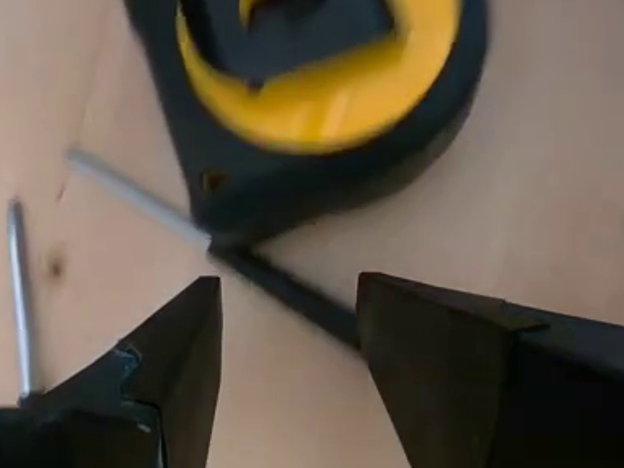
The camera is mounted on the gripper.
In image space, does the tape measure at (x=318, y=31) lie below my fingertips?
no
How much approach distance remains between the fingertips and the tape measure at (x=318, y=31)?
14 mm
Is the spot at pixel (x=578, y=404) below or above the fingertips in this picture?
below
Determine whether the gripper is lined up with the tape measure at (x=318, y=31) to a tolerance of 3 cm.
no
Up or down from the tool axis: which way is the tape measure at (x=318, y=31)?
up
